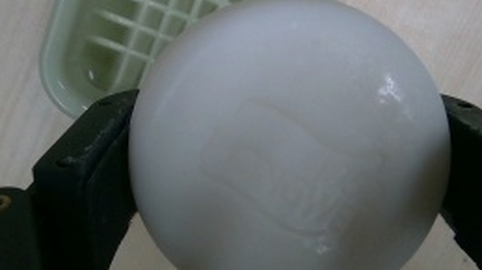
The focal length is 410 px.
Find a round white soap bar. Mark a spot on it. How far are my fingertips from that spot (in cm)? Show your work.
Where the fingertips would meet: pixel (278, 118), depth: about 11.4 cm
Round white soap bar: pixel (289, 142), depth: about 7.3 cm
Ahead = object depth - fingertip depth = 7.3 - 11.4 = -4.1 cm
Right of the fingertips: about -0.1 cm
Down from the fingertips: about 0.2 cm
Straight-line distance = sqrt(ahead^2 + right^2 + down^2) = sqrt((-4.1)^2 + (-0.1)^2 + 0.2^2) = 4.1 cm
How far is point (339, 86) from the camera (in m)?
0.072
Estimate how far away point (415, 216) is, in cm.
7.7
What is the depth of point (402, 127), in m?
0.074
